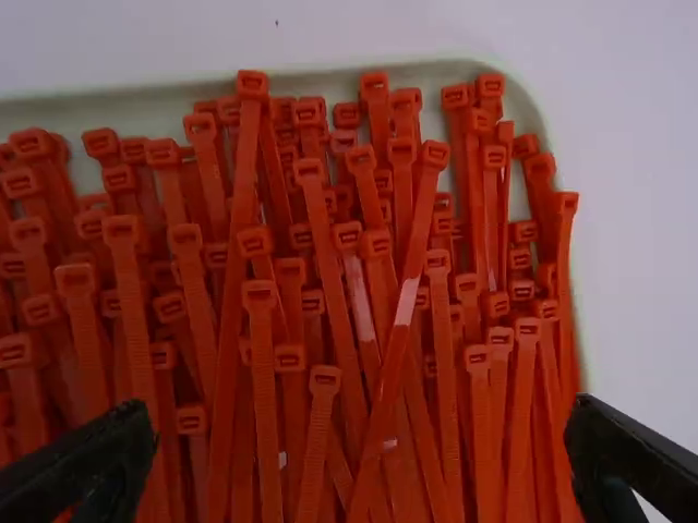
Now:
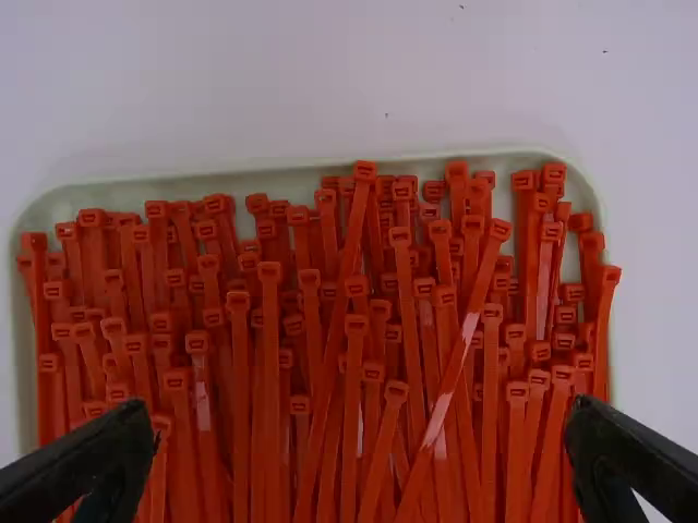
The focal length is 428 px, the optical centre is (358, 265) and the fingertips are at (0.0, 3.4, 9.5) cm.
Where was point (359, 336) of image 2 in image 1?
[264, 310]
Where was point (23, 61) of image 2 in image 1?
out of view
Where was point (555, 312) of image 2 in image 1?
[508, 256]
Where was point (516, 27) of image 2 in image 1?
out of view
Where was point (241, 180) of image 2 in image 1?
[69, 109]
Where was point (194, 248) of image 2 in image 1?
[6, 213]
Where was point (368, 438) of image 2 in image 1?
[292, 447]
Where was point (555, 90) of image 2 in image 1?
out of view
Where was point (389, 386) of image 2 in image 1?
[315, 373]
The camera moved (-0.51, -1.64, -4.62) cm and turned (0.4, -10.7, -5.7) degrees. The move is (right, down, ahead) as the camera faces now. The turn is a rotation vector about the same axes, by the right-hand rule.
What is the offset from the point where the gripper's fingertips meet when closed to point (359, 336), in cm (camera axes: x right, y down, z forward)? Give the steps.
Match in image 1: (264, 310)
Lens distortion: small
Without the rotation = (264, 310) rotated by (-0.4, 10.7, 5.7) degrees = (341, 307)
Shift in y = 307 - 336 = -29 px
Pixels from centre = 307 - 265 = 42 px
Depth = (focal length · move down - pixels from centre · move ahead) / shift = (428 · (-1.64) - 42 · (-4.62)) / (-29) = (-701.92 - (-194.04)) / (-29) = -507.88 / (-29) = 17.5 cm
Right of the camera = (x - centre x) · depth / focal length = (359 - 358) · 17.5 / 428 = 0.0 cm
Down from the camera = (y - centre y) · depth / focal length = (336 - 265) · 17.5 / 428 = 2.9 cm
From the fingertips = (right, down, depth) - fingertips = (0.0, 2.9, 17.5) - (0.0, 3.4, 9.5) = (0.0, -0.5, 8.0) cm
If I closed now, would that point be between the fingertips? no
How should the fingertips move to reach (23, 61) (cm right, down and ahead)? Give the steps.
Match in image 1: out of view, so can't triangulate
Depth ≈ 20.1 cm
Right of the camera ≈ -15.9 cm
Down from the camera ≈ -9.7 cm
From the fingertips = (right, down, depth) - fingertips = (-15.9, -9.7, 20.1) - (0.0, 3.4, 9.5) = (-15.9, -13.1, 10.6) cm
If I closed now, would that point be between the fingertips? no
